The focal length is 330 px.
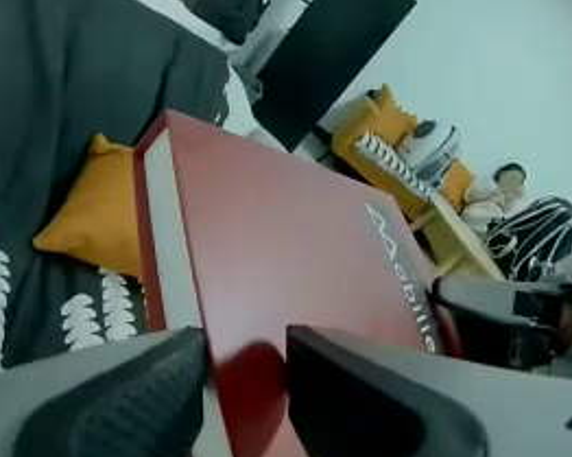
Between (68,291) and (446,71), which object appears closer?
(68,291)

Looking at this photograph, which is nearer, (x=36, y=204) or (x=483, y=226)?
(x=36, y=204)

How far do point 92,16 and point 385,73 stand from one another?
2.480 m

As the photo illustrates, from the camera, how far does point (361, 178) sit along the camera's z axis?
2.213 metres

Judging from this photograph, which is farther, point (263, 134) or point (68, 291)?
point (263, 134)

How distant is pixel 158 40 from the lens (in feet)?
1.461

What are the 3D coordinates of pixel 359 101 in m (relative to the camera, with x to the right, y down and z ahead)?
(0.572, -0.941, 2.377)

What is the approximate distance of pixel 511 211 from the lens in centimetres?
240.0

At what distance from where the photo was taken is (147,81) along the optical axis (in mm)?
453

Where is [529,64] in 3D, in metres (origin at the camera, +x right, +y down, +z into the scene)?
(1.981, -1.199, 2.166)

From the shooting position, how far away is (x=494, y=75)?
2.256m

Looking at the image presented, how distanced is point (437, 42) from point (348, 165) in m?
1.233

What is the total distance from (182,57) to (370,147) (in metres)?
1.708

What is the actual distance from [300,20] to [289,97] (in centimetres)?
37.5

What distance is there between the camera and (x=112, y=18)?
13.96 inches

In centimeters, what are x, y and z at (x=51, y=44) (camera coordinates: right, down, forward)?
(-27.1, -20.7, 28.7)

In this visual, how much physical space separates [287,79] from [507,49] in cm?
196.5

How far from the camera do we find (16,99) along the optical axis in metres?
0.276

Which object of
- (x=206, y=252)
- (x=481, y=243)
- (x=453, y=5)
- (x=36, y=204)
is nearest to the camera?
(x=206, y=252)

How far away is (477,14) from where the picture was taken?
205.9cm

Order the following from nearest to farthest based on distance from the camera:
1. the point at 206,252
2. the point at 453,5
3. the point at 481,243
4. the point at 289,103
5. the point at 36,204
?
the point at 206,252 < the point at 36,204 < the point at 481,243 < the point at 289,103 < the point at 453,5

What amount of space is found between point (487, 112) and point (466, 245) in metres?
1.932

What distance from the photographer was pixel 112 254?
14.49 inches
